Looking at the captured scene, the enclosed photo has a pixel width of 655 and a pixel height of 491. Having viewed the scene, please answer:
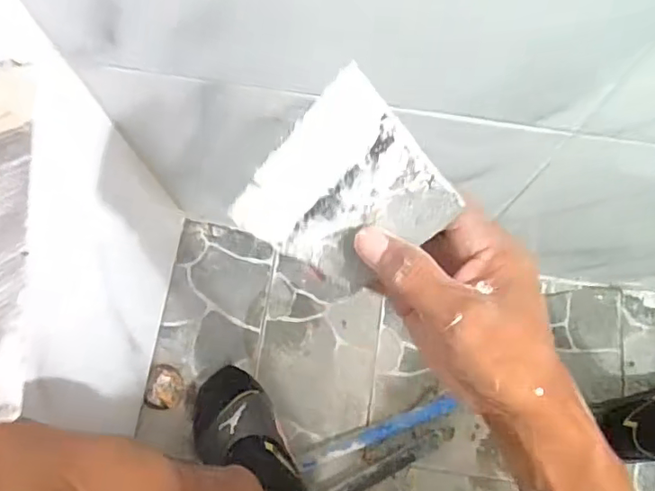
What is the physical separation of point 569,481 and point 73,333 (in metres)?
0.44

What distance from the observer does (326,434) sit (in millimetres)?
718

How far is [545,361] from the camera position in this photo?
0.829 feet

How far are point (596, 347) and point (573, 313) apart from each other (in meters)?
0.05

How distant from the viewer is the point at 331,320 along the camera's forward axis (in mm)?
763

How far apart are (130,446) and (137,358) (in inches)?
13.37

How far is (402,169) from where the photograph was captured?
0.25 meters

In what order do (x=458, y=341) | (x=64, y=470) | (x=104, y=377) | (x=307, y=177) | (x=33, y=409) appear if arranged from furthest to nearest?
1. (x=104, y=377)
2. (x=33, y=409)
3. (x=64, y=470)
4. (x=307, y=177)
5. (x=458, y=341)

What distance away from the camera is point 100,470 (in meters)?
0.33

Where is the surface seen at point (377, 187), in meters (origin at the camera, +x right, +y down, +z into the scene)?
(0.023, -0.027, 0.255)

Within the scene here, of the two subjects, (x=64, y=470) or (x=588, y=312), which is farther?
(x=588, y=312)

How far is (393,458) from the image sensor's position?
0.70 metres

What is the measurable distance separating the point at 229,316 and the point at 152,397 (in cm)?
14.4

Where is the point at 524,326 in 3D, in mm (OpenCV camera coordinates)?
(90, 37, 248)

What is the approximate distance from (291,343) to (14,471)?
0.50 metres

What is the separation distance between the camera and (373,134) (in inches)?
9.67

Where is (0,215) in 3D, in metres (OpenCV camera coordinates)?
(-0.122, -0.011, 0.204)

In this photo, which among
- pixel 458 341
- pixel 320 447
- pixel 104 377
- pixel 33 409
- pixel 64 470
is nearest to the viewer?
pixel 458 341

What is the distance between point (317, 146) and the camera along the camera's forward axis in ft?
0.83

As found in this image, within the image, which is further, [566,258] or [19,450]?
[566,258]

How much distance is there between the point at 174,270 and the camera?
0.77 metres

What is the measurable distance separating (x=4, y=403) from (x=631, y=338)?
0.77 meters

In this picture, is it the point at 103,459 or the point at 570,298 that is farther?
the point at 570,298
